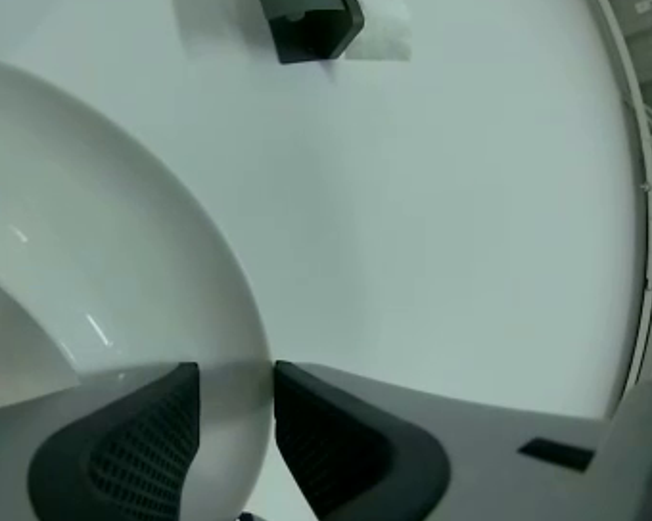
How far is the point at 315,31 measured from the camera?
1.270 feet

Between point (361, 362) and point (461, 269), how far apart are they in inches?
10.54

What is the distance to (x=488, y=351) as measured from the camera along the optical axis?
683 mm

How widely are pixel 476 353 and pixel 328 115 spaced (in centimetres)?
59.8

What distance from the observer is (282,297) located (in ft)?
1.476

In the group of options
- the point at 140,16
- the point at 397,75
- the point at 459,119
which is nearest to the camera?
the point at 140,16

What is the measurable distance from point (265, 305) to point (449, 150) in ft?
1.458

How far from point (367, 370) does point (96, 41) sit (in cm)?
72.2

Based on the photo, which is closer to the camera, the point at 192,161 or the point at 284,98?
the point at 192,161

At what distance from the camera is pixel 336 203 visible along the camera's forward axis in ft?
1.512

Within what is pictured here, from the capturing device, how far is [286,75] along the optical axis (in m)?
0.396

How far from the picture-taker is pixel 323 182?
44.6 centimetres

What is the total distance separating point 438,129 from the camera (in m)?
0.527

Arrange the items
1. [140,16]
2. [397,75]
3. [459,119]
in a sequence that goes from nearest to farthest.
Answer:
1. [140,16]
2. [397,75]
3. [459,119]

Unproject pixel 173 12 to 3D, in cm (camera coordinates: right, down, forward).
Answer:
(-21.0, -38.5, 30.4)

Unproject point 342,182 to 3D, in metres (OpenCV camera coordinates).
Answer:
(0.029, -0.122, 0.460)

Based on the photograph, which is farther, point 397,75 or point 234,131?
point 397,75

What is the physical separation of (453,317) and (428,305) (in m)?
0.080

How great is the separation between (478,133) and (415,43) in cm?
22.2

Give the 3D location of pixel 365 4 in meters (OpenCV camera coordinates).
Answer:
(0.081, -0.354, 0.331)

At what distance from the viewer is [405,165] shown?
505 mm

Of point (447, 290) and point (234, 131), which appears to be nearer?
point (234, 131)

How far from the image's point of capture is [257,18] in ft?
1.181
